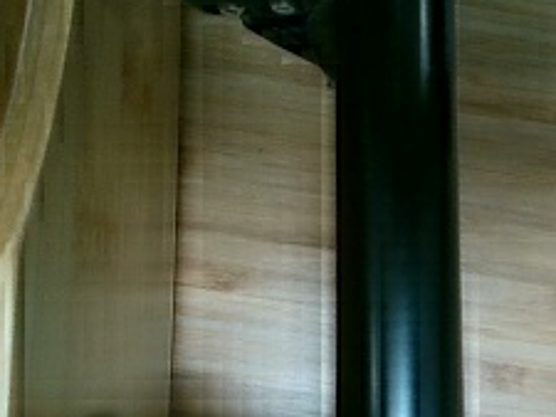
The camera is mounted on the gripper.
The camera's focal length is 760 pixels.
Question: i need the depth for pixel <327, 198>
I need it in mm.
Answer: around 203 millimeters

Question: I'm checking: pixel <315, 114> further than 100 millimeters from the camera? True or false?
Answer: true

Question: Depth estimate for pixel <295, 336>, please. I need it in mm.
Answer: around 197 millimeters

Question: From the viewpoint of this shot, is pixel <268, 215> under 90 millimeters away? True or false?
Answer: false

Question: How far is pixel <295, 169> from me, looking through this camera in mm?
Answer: around 205 millimeters

